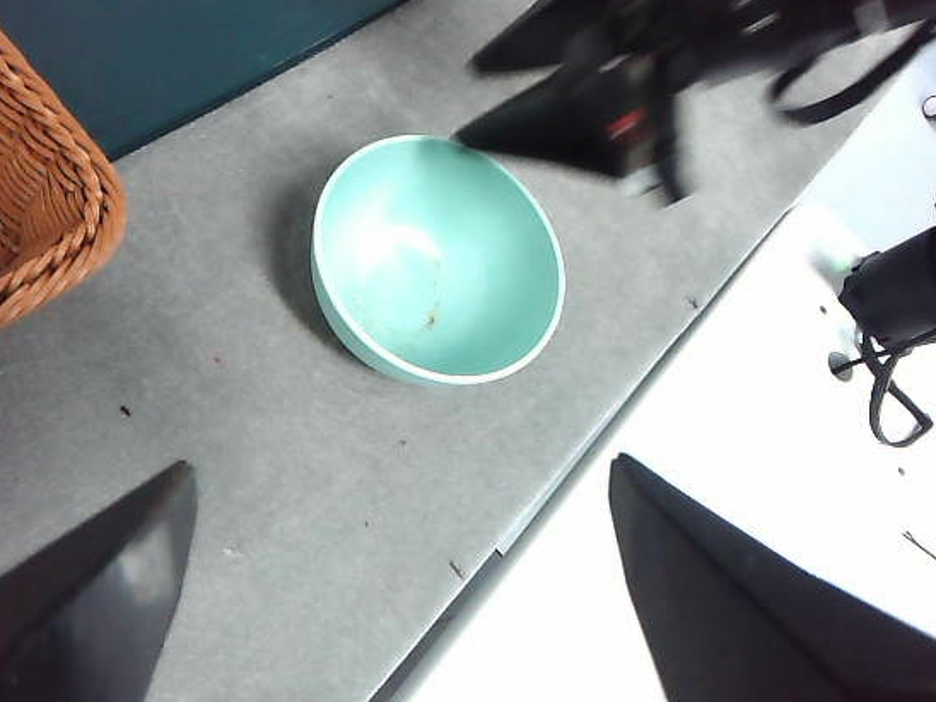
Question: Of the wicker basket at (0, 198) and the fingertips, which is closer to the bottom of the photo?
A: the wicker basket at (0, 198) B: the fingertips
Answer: B

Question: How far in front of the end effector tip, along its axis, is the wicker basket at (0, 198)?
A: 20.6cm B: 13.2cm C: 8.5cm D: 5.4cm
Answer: A

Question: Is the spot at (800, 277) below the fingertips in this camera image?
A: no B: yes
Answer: A

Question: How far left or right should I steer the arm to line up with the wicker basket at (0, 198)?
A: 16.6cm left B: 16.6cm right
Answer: A

